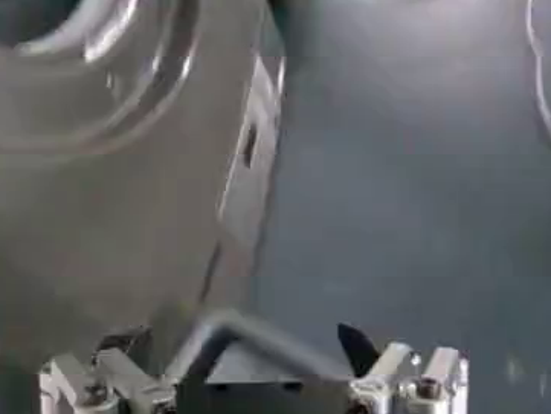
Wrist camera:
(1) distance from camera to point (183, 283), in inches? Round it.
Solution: 22 in or so.
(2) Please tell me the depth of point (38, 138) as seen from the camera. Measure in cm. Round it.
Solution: I'd say 40 cm.
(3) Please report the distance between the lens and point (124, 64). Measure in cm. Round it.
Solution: Point (124, 64) sits about 50 cm away.
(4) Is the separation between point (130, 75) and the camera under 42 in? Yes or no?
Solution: Yes
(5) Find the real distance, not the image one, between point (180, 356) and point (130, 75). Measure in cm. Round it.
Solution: The distance is about 28 cm.
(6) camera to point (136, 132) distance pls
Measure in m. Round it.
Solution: Depth: 0.50 m.
